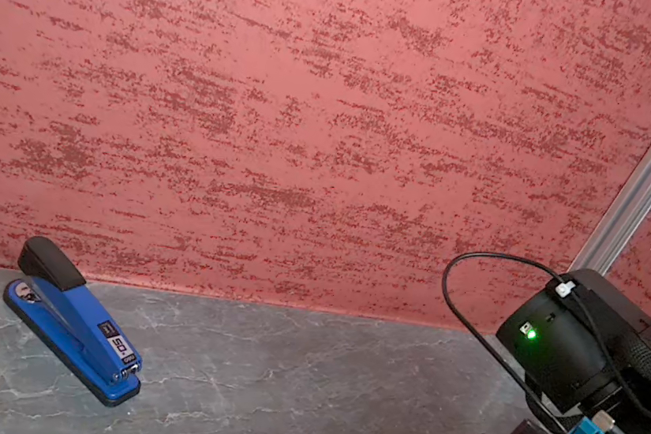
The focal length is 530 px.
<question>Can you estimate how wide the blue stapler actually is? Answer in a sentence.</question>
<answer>My estimate is 5.7 cm.</answer>
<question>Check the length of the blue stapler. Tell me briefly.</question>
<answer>Best guess, 14.6 cm.</answer>
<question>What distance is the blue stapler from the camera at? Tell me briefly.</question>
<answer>Looks like 44.2 cm.</answer>
